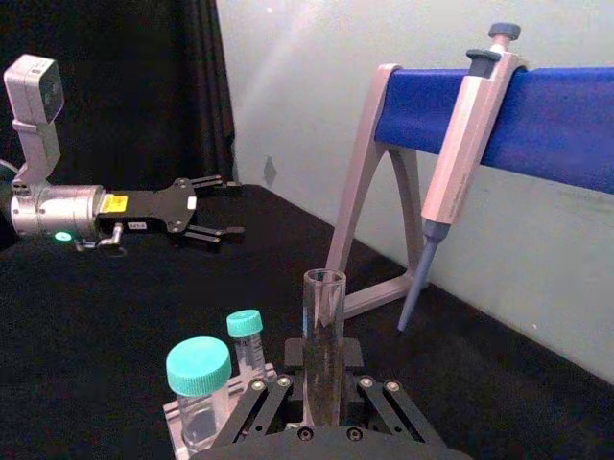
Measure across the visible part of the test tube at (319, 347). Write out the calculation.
Real size ≈ 1.5 cm
Edge pixels: (303, 347), (342, 347)
Apparent size = 342 − 303 = 39 px
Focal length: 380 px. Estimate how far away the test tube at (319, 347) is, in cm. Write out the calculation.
Depth = focal length × real size / apparent size = 380 × 1.5 / 39 = 14.6 cm
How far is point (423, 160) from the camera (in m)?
0.477
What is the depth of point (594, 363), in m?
0.356
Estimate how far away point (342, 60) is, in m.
0.571
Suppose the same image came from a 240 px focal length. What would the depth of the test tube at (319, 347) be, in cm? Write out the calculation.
Depth = focal length × real size / apparent size = 240 × 1.5 / 39 = 9.2 cm
